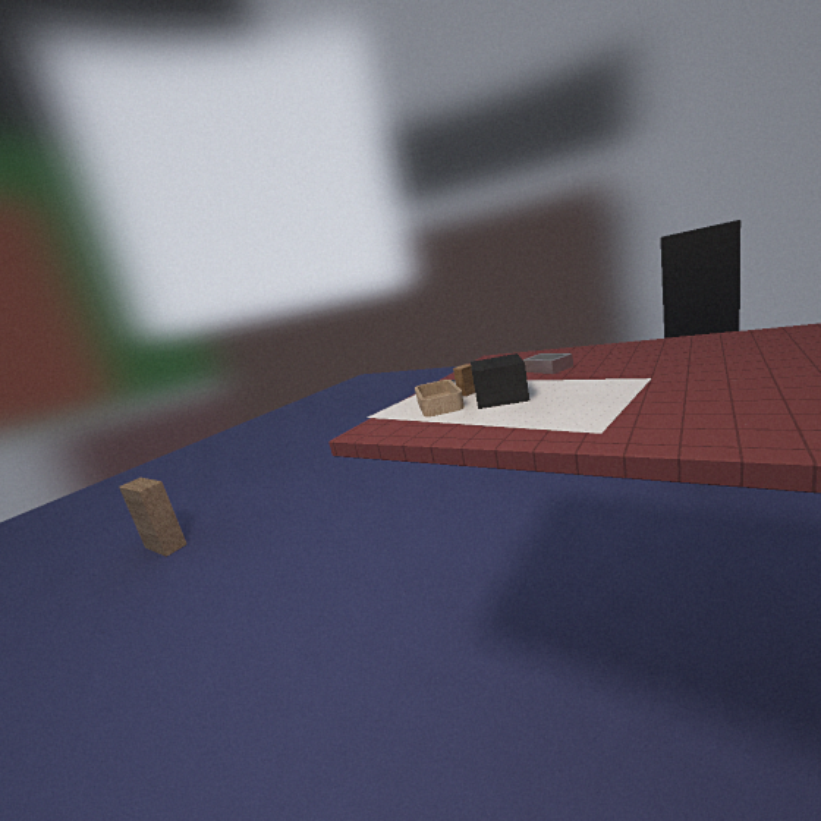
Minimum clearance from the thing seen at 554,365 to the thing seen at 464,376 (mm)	151
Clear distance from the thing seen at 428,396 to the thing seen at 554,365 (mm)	183
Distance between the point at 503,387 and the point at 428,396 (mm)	192
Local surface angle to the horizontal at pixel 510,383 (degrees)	90
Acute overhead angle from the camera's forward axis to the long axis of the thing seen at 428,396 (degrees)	2
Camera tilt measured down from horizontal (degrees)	15
